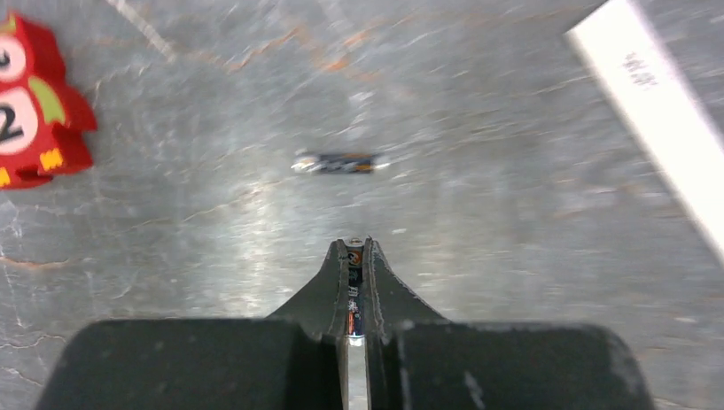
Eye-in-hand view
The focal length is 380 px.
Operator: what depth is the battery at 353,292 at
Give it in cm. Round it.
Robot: 10 cm
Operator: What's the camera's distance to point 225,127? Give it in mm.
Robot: 188 mm
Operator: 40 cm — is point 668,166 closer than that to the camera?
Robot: Yep
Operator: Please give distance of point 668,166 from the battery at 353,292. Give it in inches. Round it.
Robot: 7 in
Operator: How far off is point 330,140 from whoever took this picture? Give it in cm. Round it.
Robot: 19 cm
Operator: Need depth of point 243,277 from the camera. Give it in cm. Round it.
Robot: 19 cm
